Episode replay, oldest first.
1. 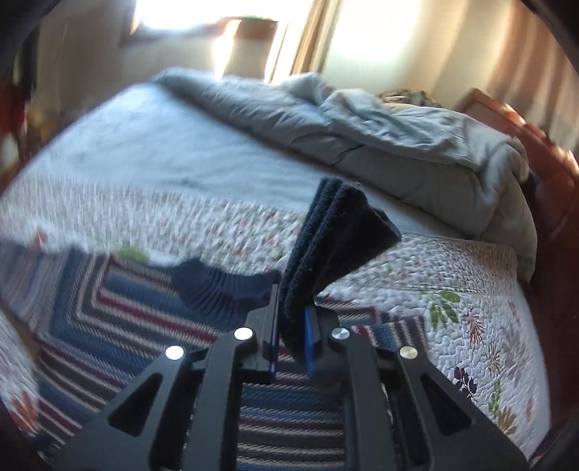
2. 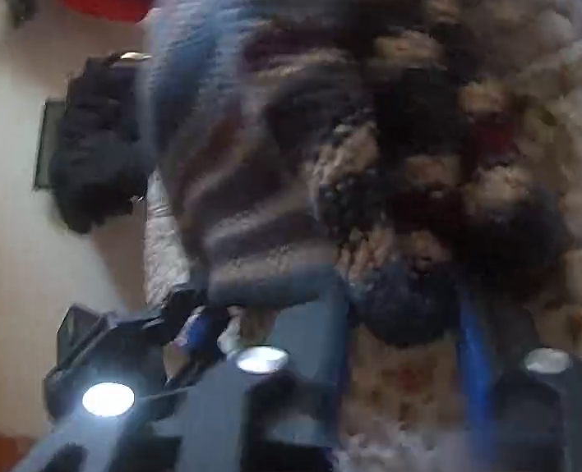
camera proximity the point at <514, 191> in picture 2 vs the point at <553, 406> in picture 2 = The point at <553, 406> in picture 2
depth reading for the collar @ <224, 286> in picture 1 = 269 mm
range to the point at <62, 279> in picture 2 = 2126 mm
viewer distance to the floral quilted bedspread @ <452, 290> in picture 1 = 352 mm
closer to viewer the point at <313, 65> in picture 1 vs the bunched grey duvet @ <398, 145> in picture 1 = The bunched grey duvet @ <398, 145> in picture 1
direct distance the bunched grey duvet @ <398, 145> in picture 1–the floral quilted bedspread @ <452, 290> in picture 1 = 367 mm
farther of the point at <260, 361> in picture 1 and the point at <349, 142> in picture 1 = The point at <349, 142> in picture 1
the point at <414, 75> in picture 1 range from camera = 1177 mm
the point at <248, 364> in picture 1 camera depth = 67 mm
